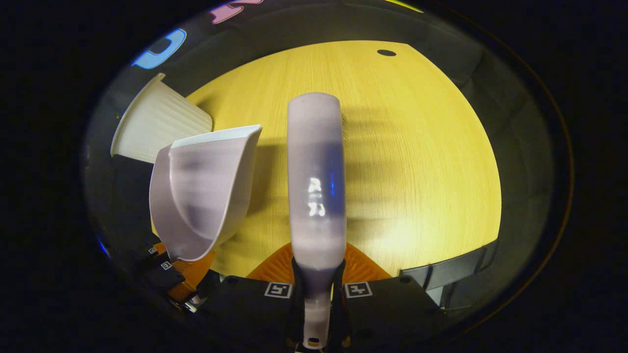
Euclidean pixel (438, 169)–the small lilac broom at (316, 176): 0.278 m
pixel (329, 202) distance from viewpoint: 0.090 m
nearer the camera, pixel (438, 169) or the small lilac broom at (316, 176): the small lilac broom at (316, 176)
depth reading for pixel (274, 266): 0.090 m
